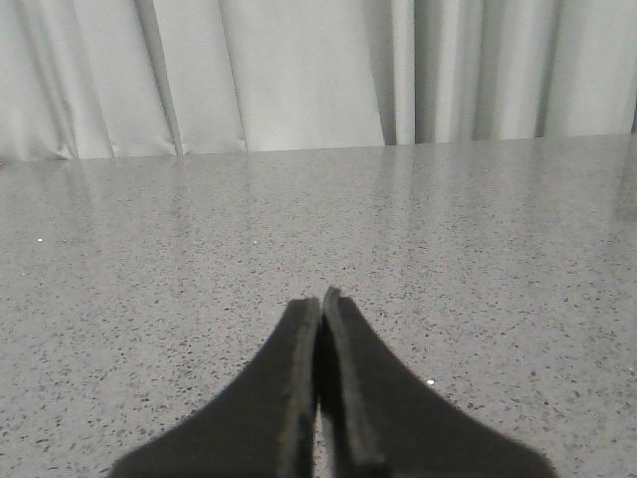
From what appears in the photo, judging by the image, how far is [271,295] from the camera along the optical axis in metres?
0.317

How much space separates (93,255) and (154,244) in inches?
1.83

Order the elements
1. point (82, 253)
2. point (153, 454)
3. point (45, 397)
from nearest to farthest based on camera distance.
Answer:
point (153, 454) < point (45, 397) < point (82, 253)

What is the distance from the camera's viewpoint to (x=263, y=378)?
80 mm

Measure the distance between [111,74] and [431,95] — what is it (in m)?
0.426

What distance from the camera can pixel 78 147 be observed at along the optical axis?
0.674 meters

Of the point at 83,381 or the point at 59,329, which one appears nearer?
the point at 83,381

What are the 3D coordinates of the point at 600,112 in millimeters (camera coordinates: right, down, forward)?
(395, -147, 692)

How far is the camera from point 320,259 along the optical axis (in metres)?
0.363

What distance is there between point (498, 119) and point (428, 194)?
28.5 centimetres

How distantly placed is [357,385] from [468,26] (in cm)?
65.6

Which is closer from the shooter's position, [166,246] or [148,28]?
[166,246]

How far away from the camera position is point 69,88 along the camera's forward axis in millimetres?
641

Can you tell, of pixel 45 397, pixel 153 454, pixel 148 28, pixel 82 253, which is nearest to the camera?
pixel 153 454

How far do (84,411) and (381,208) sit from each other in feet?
0.989

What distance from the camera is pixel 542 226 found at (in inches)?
15.85

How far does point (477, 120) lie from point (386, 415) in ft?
2.283

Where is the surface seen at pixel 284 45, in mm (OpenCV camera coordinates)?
(-46, -223, 637)

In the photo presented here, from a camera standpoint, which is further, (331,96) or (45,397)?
(331,96)

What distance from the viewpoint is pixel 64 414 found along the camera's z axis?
0.739 ft

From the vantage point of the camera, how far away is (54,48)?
622mm

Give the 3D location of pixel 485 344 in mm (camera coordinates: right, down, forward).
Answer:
(88, 68, 261)

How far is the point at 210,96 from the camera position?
64.7 centimetres
